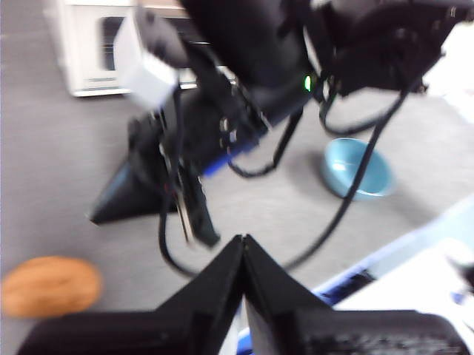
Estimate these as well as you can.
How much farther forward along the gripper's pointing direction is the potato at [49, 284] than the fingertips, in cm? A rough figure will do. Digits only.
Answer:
18
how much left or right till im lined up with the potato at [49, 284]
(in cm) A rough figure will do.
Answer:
20 left
